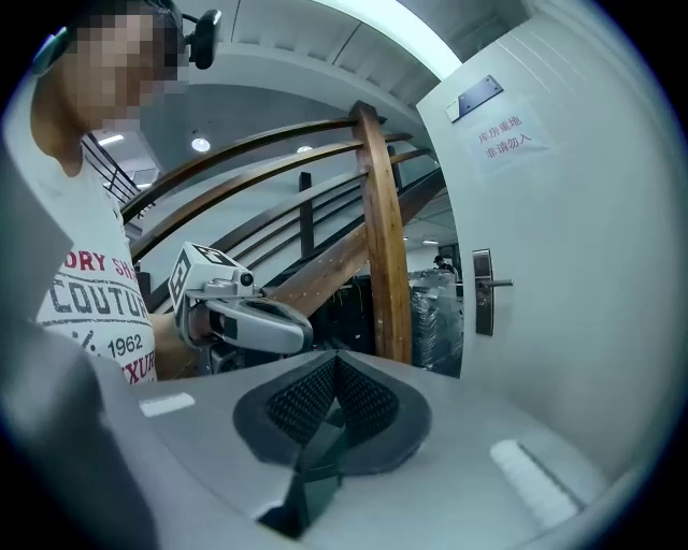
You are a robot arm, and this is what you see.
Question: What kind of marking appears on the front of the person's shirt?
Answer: Printed lettering and numbers

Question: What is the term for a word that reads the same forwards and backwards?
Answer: A palindrome

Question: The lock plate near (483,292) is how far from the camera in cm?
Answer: 41.1 centimeters

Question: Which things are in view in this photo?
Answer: A person in a printed shirt, a wooden staircase railing, a door with a handle and a paper sign, ceiling lights and gripper devices are in view.

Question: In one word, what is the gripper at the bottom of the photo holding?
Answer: Nothing

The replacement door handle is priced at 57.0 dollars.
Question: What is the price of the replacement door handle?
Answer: The replacement door handle is priced at 57.0 dollars.

